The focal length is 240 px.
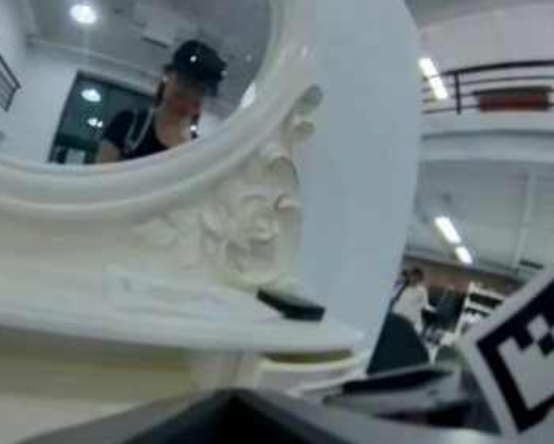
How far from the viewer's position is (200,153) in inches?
9.62

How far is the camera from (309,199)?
0.445 meters

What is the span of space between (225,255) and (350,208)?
0.344m

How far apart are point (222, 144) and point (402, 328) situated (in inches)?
42.40

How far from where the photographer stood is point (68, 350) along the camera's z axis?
0.491 feet

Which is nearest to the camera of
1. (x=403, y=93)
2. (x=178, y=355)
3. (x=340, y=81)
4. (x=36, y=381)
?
(x=36, y=381)

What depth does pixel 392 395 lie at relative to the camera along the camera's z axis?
5.02 inches

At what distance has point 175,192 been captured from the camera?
232 mm

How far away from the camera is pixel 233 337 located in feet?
0.494

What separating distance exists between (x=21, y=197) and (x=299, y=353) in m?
0.285

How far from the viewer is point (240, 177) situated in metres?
0.289

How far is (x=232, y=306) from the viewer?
0.215 m

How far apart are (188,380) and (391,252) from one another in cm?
65.8

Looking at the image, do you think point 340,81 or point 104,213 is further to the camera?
point 340,81

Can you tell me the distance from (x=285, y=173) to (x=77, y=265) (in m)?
0.272

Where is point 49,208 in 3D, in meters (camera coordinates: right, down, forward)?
(-0.197, -0.022, 0.155)

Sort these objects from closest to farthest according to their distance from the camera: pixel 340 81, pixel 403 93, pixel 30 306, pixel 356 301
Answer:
pixel 30 306 → pixel 340 81 → pixel 356 301 → pixel 403 93

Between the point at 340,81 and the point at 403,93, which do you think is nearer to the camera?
the point at 340,81

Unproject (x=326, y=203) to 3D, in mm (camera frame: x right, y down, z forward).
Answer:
(97, -36, 478)

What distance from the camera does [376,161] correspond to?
1.981 feet

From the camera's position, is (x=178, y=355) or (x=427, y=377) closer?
(x=427, y=377)

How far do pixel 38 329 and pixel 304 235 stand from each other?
402mm

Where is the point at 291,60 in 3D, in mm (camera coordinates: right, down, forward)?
(28, -236, 331)
